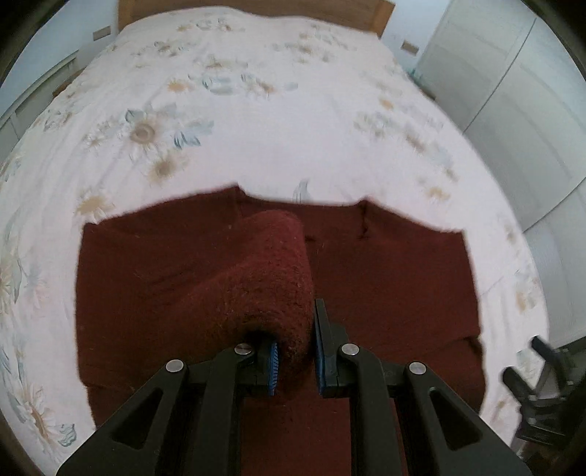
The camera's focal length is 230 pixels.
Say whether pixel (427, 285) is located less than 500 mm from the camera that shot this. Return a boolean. True
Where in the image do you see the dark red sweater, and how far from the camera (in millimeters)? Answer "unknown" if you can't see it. (385, 286), 252 mm
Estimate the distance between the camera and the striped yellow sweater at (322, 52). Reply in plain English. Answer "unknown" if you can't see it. unknown
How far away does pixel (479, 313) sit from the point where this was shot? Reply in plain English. 267 mm.
